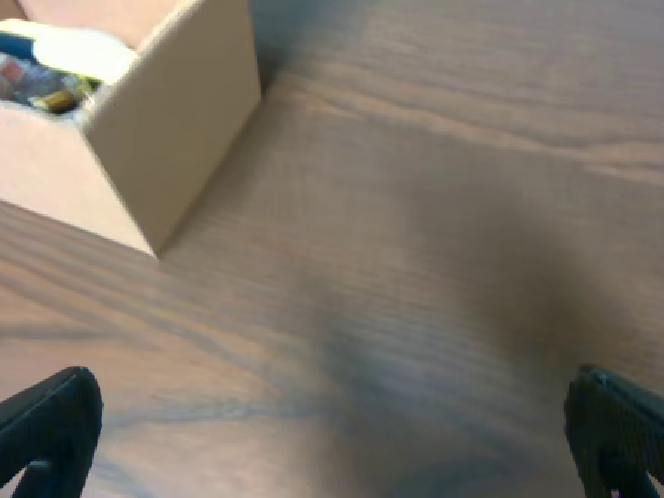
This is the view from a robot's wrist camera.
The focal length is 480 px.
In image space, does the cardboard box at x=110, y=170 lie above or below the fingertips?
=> Above
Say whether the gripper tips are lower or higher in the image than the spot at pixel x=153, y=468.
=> Higher
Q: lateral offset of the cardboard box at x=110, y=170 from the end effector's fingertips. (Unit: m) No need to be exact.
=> Left: 0.09 m
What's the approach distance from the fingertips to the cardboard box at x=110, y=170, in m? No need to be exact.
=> 0.12 m
